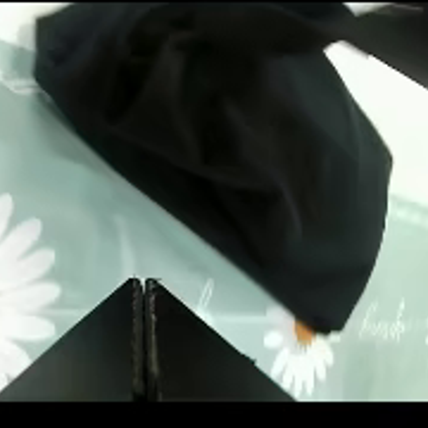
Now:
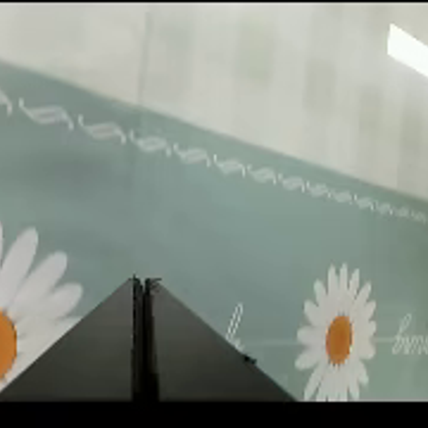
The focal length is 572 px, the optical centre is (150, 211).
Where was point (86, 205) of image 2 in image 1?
[60, 175]
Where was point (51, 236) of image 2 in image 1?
[25, 202]
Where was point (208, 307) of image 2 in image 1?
[177, 281]
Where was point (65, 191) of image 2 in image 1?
[40, 160]
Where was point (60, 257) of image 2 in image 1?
[35, 224]
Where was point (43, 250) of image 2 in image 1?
[18, 216]
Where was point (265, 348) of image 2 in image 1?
[233, 324]
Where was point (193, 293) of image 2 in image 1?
[164, 266]
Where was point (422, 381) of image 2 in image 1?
[388, 367]
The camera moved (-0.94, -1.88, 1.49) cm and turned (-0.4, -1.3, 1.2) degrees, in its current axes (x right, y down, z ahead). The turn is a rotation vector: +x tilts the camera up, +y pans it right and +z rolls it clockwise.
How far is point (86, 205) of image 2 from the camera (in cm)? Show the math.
Same point in image 1: (60, 175)
Lens distortion: small
Without the rotation = (60, 175) rotated by (0.4, 1.3, -1.2) degrees = (72, 173)
Parallax in y = 173 - 205 = -32 px
Pixels from centre = 173 - 211 = -38 px
Depth = (focal length * move down - pixels from centre * move ahead) / parallax = (572 * (-1.88) - (-38) * 1.49) / (-32) = (-1075.36 - (-56.62)) / (-32) = -1018.74 / (-32) = 31.8 cm
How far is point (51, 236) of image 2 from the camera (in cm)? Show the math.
Same point in image 1: (25, 202)
Lens distortion: small
Without the rotation = (25, 202) rotated by (0.4, 1.3, -1.2) degrees = (38, 201)
Parallax in y = 201 - 236 = -35 px
Pixels from centre = 201 - 211 = -10 px
Depth = (focal length * move down - pixels from centre * move ahead) / parallax = (572 * (-1.88) - (-10) * 1.49) / (-35) = (-1075.36 - (-14.9)) / (-35) = -1060.46 / (-35) = 30.3 cm
